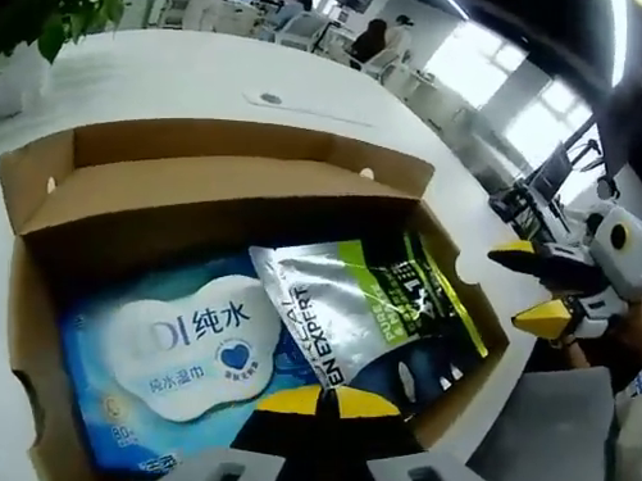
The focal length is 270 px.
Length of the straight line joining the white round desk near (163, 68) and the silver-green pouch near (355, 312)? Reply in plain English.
Straight-line distance, the white round desk near (163, 68) to the silver-green pouch near (355, 312): 54.7 cm.
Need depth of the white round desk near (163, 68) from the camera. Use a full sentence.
The depth at the white round desk near (163, 68) is 37.6 cm.
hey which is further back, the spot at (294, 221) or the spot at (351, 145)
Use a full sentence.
Of the spot at (294, 221) and the spot at (351, 145), the one farther from the camera is the spot at (351, 145).
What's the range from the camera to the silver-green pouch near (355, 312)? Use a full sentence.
The silver-green pouch near (355, 312) is at a depth of 15.0 cm.
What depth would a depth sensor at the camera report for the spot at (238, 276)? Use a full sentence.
The camera sees the spot at (238, 276) at a depth of 16.0 cm.
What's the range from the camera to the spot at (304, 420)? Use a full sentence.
The spot at (304, 420) lies at roughly 7.0 cm from the camera.
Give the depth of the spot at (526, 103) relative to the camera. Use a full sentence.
By my estimate, the spot at (526, 103) is 296.7 cm from the camera.
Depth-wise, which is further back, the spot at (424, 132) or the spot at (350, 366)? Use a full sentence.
Of the spot at (424, 132) and the spot at (350, 366), the more distant from the viewpoint is the spot at (424, 132).
